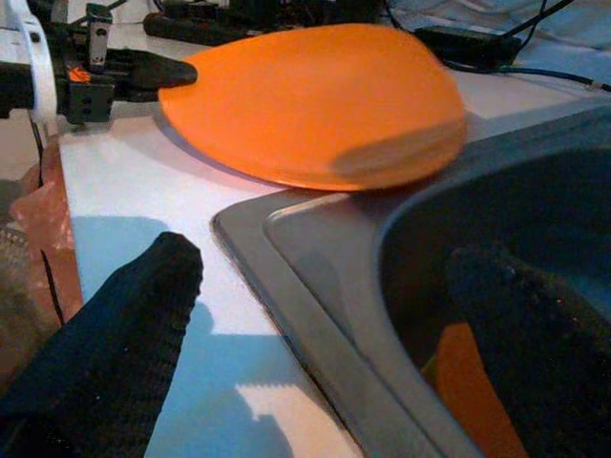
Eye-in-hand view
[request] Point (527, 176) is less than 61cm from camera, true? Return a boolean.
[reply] True
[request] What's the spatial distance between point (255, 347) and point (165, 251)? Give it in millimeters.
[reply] About 81mm
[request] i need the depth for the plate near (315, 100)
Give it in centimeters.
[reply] About 31.0cm
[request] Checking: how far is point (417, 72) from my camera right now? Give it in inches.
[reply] About 13.2in
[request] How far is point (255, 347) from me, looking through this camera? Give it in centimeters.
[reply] About 15.4cm
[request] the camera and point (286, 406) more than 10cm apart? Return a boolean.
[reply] True
